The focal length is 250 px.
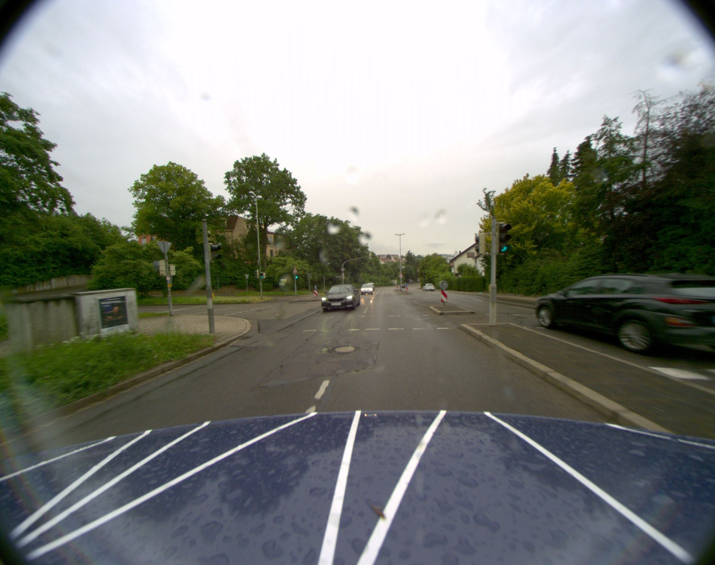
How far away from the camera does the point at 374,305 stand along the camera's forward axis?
57.1 ft

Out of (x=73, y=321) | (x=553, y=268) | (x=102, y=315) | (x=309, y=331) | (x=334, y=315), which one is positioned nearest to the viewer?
(x=73, y=321)

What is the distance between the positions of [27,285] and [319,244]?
4066cm

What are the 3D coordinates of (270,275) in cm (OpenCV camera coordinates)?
(-1296, -150, 3682)

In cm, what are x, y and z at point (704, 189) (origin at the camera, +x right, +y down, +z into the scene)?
(1419, -393, 1032)

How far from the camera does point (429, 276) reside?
6388 centimetres

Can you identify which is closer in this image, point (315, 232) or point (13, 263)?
point (13, 263)

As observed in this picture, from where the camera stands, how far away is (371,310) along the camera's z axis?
13.9 metres

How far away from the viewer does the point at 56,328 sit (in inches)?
186

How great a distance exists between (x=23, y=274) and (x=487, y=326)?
47.0 meters

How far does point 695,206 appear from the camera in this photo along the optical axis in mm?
10046

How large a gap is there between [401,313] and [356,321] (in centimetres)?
297

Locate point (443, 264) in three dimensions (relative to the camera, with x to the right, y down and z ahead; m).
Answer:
(21.28, -5.13, 63.43)

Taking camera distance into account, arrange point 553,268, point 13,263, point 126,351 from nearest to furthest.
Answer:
point 126,351 → point 553,268 → point 13,263

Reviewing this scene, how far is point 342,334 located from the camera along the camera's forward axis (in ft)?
26.8

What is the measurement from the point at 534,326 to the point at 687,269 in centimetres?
829

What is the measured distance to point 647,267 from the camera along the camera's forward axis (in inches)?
514

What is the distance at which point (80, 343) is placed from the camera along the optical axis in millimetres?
4985

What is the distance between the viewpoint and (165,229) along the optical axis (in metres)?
35.5

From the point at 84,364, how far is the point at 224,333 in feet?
15.4

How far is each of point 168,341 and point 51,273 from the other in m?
43.0

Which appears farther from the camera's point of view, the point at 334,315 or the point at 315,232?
the point at 315,232

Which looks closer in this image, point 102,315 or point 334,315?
point 102,315
